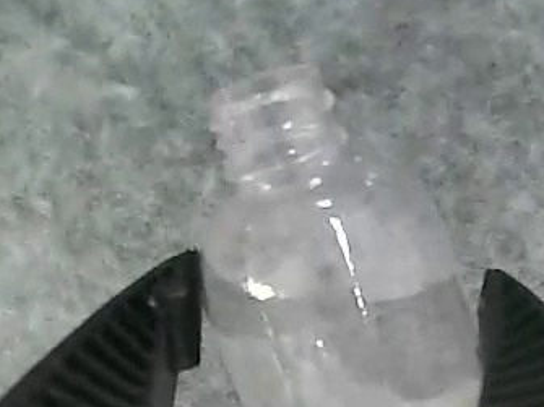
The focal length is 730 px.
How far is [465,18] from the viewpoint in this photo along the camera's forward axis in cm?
13.1

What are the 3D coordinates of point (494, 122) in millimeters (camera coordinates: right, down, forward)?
(42, -15, 137)

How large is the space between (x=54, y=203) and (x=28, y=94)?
2.2cm

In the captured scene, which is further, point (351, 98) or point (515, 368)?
point (351, 98)

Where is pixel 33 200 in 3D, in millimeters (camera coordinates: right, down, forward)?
(-47, -1, 147)

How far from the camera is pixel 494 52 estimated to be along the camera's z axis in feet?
0.436

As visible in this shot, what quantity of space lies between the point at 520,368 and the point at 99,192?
0.279 ft

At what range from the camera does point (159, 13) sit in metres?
0.133

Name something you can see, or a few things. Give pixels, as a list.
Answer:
- clear bottle (327, 265)

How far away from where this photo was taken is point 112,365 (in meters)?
0.105

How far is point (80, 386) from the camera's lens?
10.0 centimetres

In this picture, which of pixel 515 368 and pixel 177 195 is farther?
pixel 177 195

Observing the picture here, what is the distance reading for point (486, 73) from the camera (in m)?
0.134

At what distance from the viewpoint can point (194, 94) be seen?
13.8 cm

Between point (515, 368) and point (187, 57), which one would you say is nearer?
point (515, 368)

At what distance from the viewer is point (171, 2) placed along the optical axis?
0.133m

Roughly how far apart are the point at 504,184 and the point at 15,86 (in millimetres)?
96

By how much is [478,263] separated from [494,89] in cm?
3.5
